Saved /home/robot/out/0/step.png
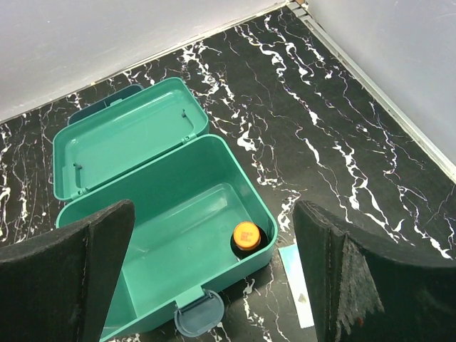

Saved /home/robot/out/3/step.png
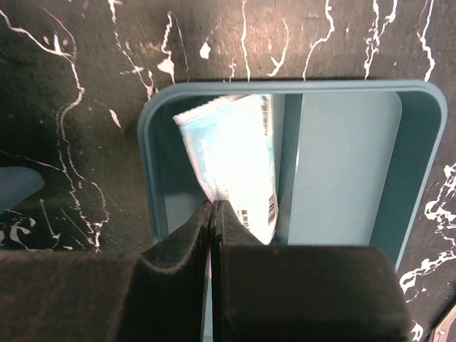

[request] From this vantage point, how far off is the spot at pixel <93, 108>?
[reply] 14.7 cm
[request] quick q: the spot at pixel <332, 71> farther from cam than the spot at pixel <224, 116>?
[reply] yes
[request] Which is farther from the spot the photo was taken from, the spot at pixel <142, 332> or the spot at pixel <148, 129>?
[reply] the spot at pixel <148, 129>
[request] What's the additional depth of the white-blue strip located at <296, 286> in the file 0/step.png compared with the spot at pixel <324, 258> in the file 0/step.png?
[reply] 26.0 cm
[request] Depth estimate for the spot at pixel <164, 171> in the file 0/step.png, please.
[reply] 35.8 cm
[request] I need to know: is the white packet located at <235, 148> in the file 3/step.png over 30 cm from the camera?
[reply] no
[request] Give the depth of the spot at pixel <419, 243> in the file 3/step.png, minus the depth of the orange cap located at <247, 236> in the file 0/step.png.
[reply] -8.6 cm
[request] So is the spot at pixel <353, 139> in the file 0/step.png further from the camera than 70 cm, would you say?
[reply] no
